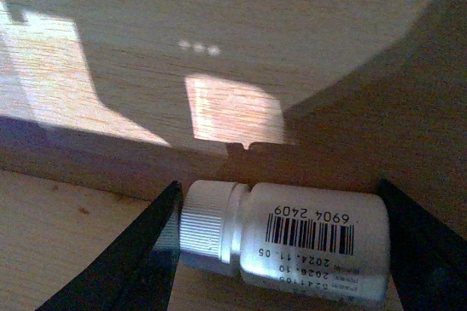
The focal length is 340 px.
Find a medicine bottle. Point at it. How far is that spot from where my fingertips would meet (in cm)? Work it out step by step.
Where the fingertips would meet: pixel (276, 194), depth ≈ 10.0 cm
Medicine bottle: pixel (316, 242), depth ≈ 8.5 cm
Ahead = object depth - fingertip depth = 8.5 - 10.0 = -1.5 cm
Right of the fingertips ≈ 0.9 cm
Down from the fingertips ≈ 0.9 cm
Total distance = √(ahead² + right² + down²) = √((-1.5)² + 0.9² + 0.9²) = 2.0 cm
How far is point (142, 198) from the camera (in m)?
0.14
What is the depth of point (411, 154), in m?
0.09
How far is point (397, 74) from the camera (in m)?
0.08
